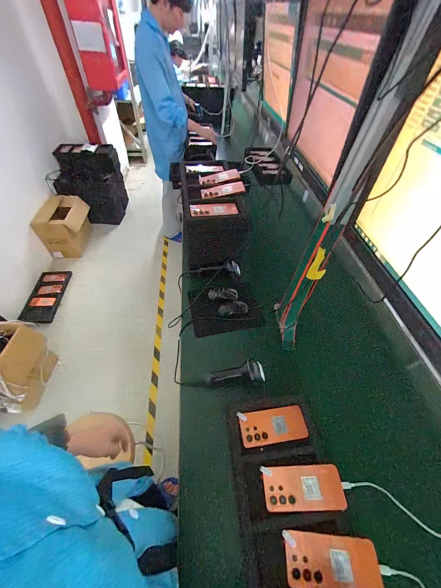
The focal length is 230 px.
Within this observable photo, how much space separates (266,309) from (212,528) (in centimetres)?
56.5

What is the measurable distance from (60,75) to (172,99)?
1.186 m

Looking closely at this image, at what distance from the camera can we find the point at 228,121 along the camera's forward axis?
194.1 cm

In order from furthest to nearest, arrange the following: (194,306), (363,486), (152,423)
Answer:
1. (152,423)
2. (194,306)
3. (363,486)

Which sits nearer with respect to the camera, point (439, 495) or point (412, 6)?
point (412, 6)

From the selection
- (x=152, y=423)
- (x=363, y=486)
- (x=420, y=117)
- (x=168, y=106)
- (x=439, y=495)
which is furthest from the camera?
(x=168, y=106)

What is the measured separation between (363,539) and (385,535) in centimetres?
4.4

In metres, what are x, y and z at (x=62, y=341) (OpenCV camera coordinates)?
(-1.021, 0.305, 1.470)

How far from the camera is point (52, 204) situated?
1713mm

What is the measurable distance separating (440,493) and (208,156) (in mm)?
1887

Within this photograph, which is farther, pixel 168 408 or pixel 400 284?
pixel 168 408

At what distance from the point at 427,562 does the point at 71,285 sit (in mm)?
2058

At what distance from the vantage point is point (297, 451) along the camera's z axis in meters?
0.555

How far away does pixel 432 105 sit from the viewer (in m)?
0.266

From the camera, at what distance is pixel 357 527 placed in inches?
18.44

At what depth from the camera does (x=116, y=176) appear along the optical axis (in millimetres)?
2025

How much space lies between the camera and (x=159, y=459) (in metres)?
1.132

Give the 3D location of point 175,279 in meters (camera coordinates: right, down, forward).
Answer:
(-0.369, -0.121, 1.852)

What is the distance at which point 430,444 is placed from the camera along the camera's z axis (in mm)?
466

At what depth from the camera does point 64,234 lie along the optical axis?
1.748 metres

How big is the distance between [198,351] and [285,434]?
0.328 meters

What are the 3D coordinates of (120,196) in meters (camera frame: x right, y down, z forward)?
(-0.923, -0.902, 2.104)

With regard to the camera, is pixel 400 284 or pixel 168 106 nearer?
pixel 400 284
